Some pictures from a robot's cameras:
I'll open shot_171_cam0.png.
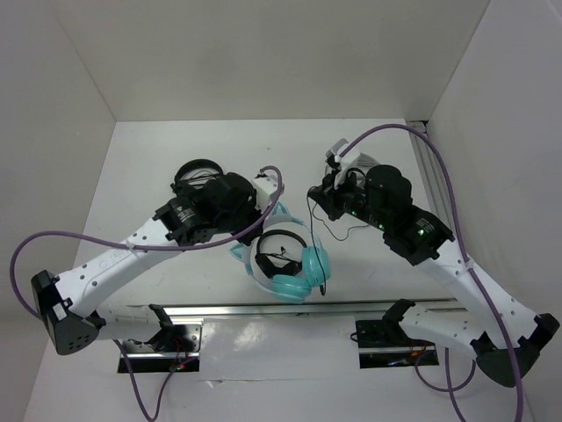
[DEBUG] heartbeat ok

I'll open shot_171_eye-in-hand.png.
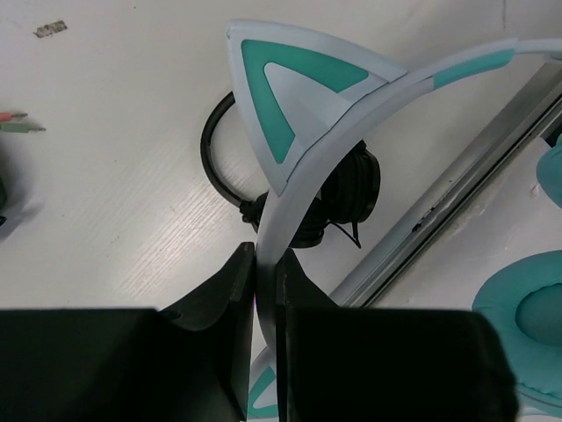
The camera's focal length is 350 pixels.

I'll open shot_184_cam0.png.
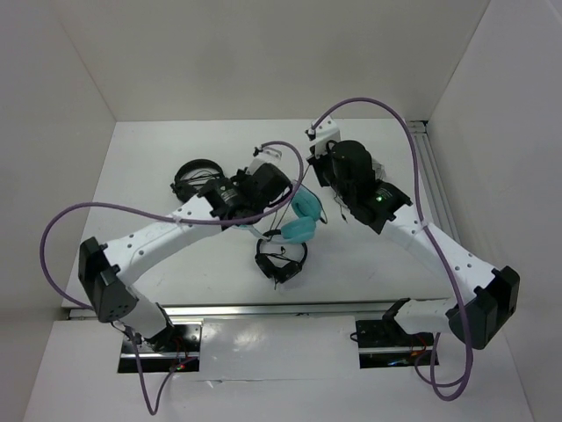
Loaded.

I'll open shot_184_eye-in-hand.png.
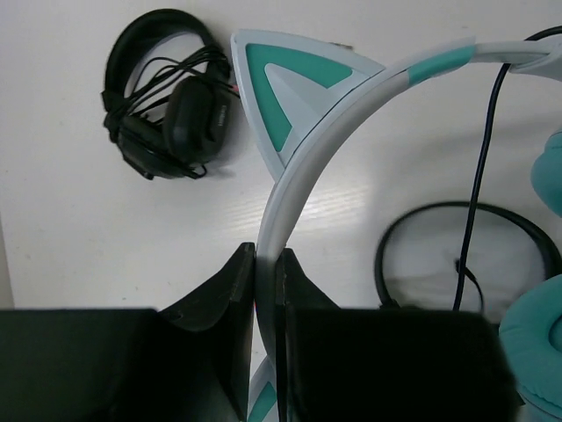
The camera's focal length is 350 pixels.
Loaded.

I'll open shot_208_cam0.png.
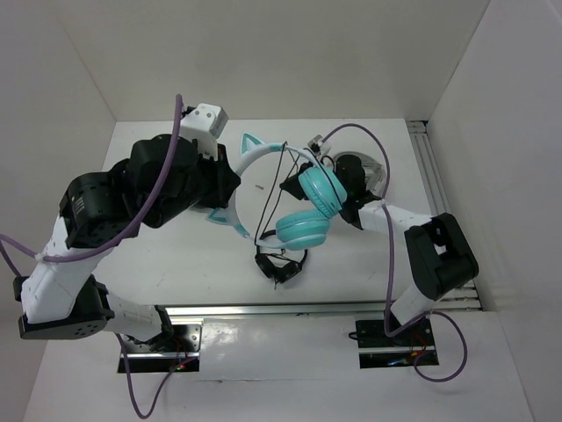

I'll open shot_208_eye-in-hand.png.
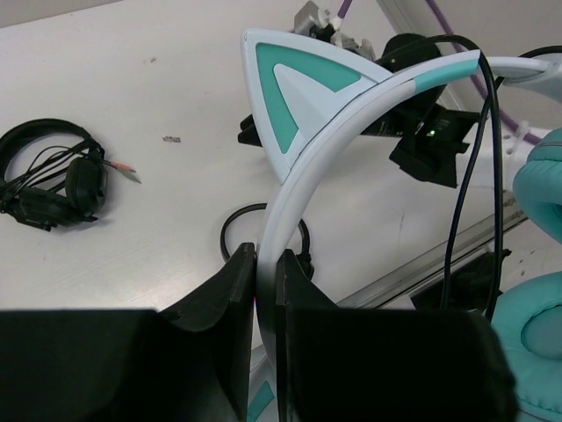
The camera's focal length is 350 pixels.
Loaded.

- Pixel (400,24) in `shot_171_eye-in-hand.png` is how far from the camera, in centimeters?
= 34.4
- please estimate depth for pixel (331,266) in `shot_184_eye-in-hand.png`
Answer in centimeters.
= 35.7
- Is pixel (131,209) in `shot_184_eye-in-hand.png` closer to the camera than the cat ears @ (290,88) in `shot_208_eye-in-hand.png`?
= no
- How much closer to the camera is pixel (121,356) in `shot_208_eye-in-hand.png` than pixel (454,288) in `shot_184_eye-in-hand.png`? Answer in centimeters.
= 28.5
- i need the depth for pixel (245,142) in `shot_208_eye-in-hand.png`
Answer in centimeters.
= 44.4
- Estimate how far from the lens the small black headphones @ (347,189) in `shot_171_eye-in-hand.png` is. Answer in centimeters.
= 29.9
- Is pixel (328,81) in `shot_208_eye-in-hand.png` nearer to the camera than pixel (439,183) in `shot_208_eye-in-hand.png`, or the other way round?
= pixel (328,81) in `shot_208_eye-in-hand.png`
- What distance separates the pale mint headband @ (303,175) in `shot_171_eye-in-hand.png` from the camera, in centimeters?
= 11.3
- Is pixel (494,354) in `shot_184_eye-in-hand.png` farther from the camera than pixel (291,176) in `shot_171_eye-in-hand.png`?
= no
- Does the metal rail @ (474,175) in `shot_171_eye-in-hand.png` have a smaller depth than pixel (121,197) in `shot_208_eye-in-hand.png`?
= yes
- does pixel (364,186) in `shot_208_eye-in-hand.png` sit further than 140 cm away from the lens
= no
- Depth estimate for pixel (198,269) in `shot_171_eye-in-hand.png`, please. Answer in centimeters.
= 36.2
